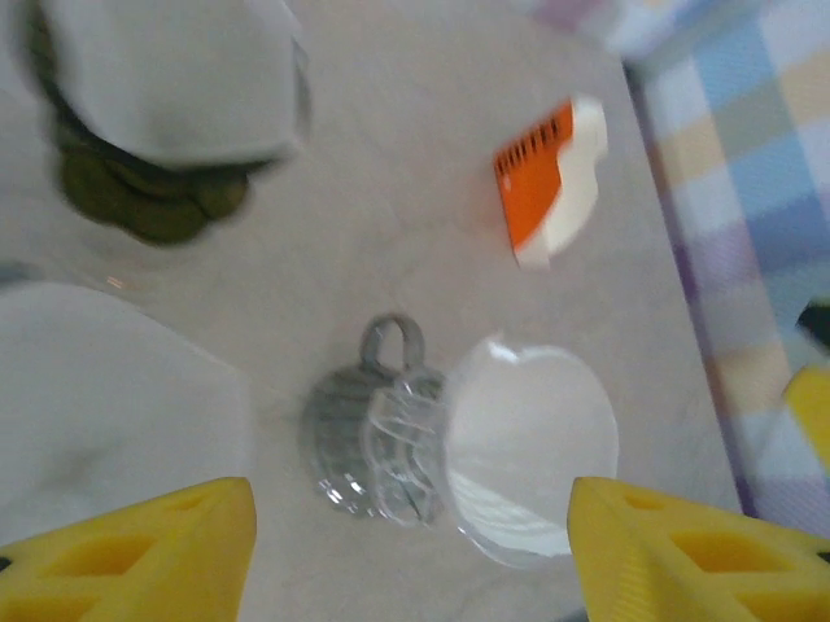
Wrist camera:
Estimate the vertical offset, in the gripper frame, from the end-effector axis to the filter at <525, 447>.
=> down by 11.9 centimeters
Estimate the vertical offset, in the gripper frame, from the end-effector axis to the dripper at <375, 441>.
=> down by 11.5 centimeters
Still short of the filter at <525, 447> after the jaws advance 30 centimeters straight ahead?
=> no
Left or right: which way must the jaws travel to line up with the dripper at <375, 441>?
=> left
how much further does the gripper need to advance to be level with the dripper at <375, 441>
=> 15.4 centimeters
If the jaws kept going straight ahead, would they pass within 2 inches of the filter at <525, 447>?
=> no
